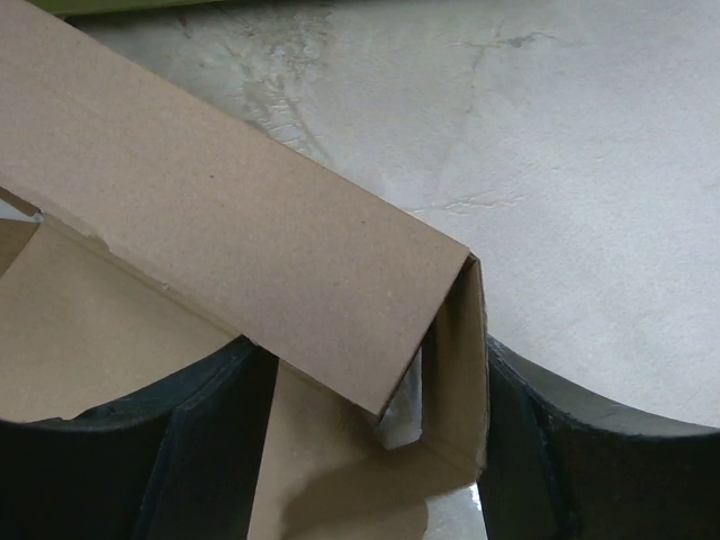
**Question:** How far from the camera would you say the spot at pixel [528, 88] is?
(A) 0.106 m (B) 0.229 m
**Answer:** (B) 0.229 m

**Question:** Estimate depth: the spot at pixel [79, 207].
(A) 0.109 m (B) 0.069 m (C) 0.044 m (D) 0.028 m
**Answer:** (A) 0.109 m

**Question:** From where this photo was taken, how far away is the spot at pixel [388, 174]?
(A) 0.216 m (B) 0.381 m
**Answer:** (A) 0.216 m

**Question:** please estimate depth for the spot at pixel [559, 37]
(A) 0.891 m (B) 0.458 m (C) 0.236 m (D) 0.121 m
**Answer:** (C) 0.236 m

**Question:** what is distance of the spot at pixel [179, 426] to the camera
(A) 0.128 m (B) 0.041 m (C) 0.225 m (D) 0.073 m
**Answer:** (D) 0.073 m

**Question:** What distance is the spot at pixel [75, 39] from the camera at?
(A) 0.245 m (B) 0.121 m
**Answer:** (B) 0.121 m

